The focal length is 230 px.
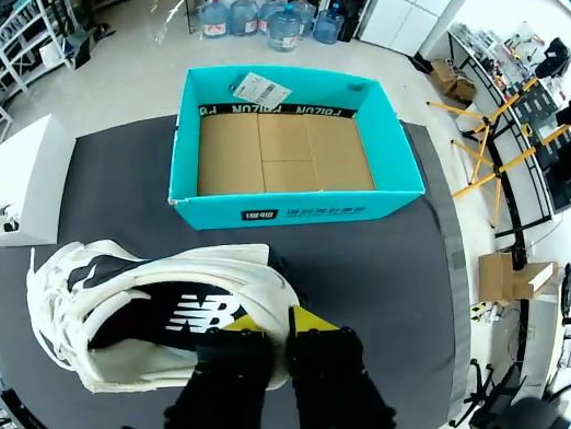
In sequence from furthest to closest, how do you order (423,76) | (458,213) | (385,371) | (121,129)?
(423,76) > (458,213) > (121,129) > (385,371)

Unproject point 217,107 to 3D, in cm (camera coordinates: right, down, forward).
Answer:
(-15.6, -24.7, 47.3)

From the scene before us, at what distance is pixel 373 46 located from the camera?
2094mm

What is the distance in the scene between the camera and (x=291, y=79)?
16.47 inches

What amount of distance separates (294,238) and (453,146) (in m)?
2.23

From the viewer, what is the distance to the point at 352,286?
435 millimetres

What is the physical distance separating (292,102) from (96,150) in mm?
517

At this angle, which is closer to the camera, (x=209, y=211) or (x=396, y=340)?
(x=209, y=211)

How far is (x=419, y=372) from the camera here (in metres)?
0.39

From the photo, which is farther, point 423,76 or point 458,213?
point 423,76

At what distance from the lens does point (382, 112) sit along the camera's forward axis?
1.409ft

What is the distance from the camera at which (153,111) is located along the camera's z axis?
4.473 ft

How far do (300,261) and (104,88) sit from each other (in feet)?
7.67

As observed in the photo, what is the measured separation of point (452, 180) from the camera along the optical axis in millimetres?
1604

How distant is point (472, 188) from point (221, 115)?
171.8 cm

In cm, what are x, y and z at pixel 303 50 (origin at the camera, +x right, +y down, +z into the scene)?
(18.0, -157.5, 179.9)

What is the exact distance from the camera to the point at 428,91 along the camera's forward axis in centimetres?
198.2

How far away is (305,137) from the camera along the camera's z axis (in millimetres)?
516

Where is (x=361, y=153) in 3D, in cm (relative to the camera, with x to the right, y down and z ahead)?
(18.6, -14.9, 52.7)

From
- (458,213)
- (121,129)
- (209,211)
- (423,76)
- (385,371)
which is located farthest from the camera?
(423,76)

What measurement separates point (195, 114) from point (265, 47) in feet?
6.20

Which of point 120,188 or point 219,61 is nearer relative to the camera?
point 120,188

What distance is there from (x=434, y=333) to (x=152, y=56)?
272.6 centimetres
